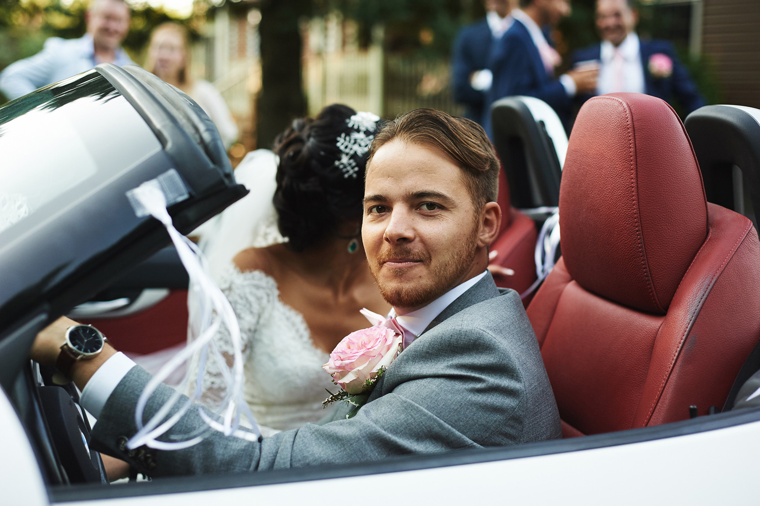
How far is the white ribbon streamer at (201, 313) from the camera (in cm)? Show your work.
Endpoints: (162, 175), (166, 449)
Physical size ≈ 38.2 cm
Size in the image = √((166 - 162)² + (449 - 175)²) = 274 px
Focal length ≈ 660 px
Depth = focal length × physical size / size in the image = 660 × 38.2 / 274 = 92.0 cm
